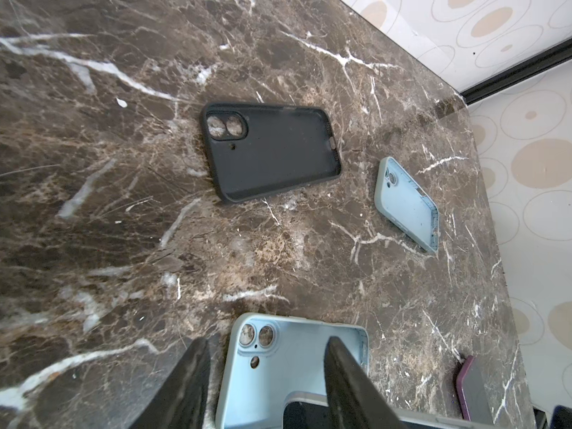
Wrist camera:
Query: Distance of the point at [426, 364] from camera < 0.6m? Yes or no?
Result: yes
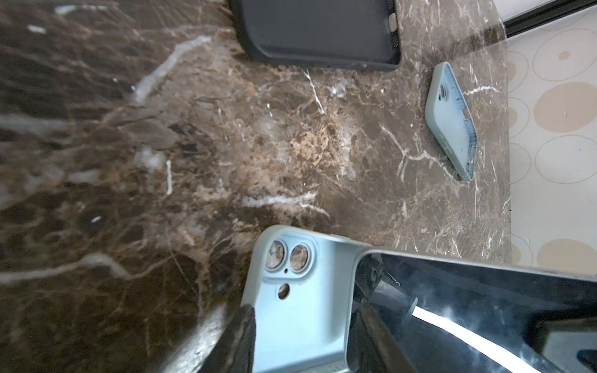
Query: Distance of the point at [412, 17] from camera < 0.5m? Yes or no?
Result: yes
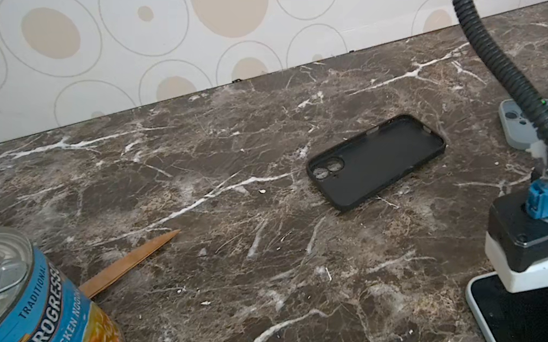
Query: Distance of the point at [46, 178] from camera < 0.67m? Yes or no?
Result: yes
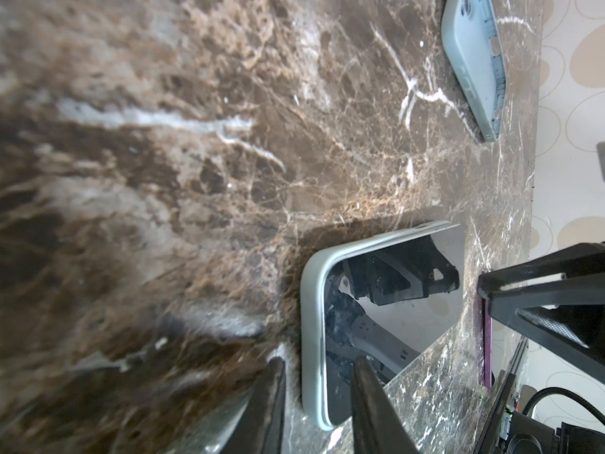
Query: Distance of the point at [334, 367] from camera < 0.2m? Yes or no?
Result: yes
